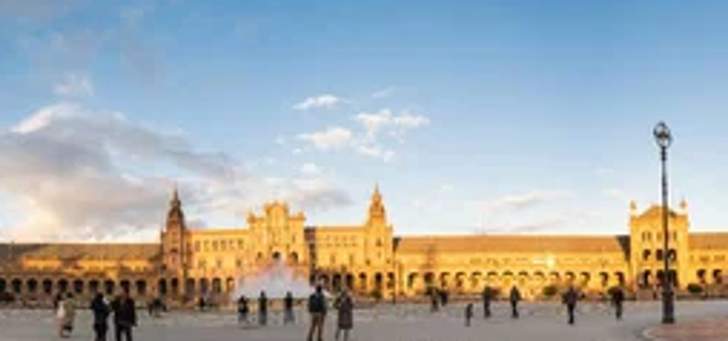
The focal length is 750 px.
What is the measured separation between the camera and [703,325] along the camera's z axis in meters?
31.0

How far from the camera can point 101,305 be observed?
740 inches

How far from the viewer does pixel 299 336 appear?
84.6 ft

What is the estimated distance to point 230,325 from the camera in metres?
33.2

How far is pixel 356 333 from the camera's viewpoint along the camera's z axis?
2733 cm

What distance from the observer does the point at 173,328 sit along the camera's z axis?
30727 mm

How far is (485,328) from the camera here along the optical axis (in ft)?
102
